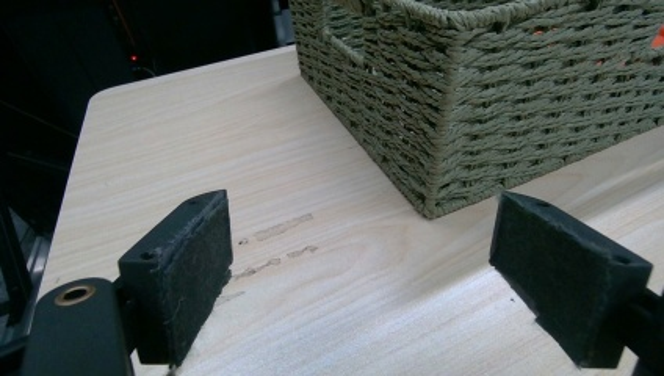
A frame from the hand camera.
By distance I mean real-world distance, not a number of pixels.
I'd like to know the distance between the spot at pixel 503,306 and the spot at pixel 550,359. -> 2.9 centimetres
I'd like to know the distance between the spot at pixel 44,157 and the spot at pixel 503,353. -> 141.3 centimetres
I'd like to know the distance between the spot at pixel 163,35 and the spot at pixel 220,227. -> 147.9 centimetres
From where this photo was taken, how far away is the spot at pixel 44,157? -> 111.1 centimetres
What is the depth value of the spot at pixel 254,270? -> 20.5 centimetres
